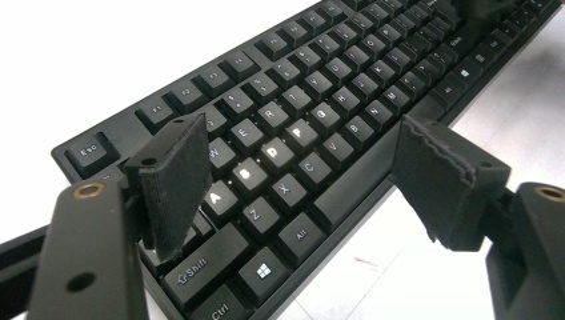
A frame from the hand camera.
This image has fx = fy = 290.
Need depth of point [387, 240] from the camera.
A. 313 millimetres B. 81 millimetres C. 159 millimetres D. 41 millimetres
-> C. 159 millimetres
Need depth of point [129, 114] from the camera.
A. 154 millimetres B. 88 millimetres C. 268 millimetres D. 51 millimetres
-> A. 154 millimetres
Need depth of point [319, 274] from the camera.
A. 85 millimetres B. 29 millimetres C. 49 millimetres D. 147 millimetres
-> D. 147 millimetres
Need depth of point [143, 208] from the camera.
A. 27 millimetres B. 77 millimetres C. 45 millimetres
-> B. 77 millimetres
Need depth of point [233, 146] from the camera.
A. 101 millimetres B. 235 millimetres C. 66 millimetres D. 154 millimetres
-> D. 154 millimetres
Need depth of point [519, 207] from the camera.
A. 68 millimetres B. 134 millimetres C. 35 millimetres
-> A. 68 millimetres
